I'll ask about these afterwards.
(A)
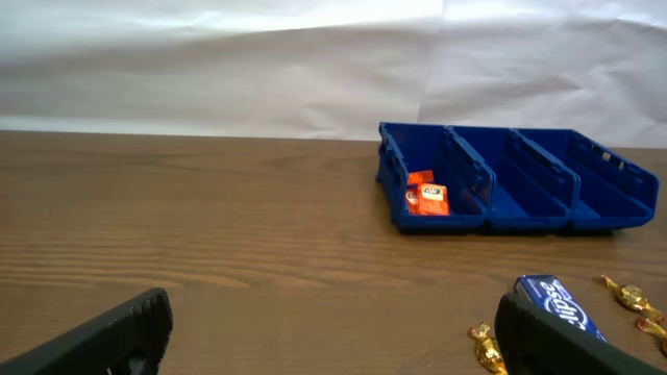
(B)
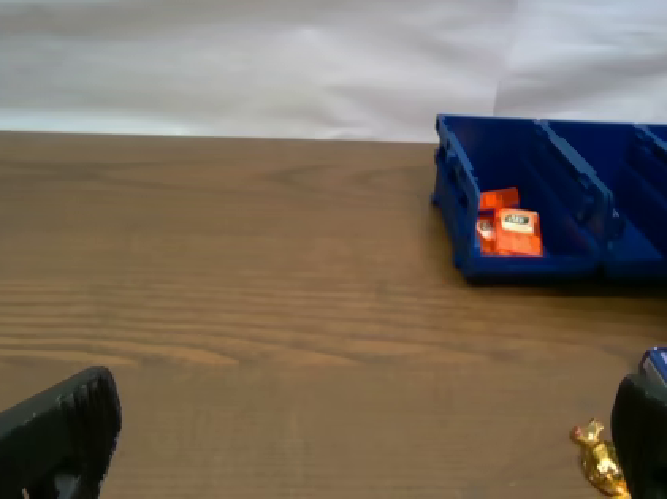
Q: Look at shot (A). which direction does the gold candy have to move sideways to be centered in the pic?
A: left
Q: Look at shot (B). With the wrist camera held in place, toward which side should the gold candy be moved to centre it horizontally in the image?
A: left
